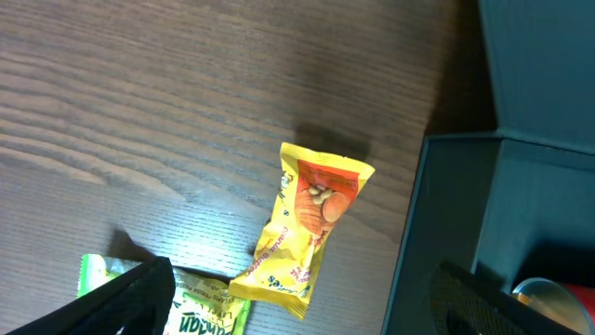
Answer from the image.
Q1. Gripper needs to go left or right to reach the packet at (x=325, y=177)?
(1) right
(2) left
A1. 1

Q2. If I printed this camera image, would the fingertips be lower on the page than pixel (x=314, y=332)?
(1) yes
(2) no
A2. 2

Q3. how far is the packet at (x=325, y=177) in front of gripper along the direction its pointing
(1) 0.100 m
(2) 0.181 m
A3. 1

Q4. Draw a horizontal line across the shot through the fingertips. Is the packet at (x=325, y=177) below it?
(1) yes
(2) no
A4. 2

